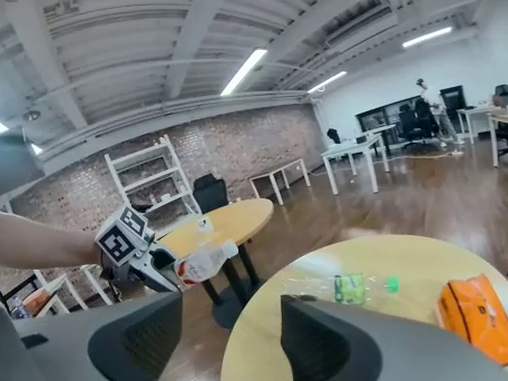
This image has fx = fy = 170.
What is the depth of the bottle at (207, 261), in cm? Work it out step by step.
True span ≈ 12.7 cm
Opposite edges: (180, 278), (235, 245)
Apparent span = √((235 − 180)² + (278 − 245)²) = 64 px
Distance = focal length × true span ÷ apparent span = 170 × 12.7 ÷ 64 = 33.7 cm
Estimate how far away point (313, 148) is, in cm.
519.3
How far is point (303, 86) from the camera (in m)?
4.42
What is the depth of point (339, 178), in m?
3.31
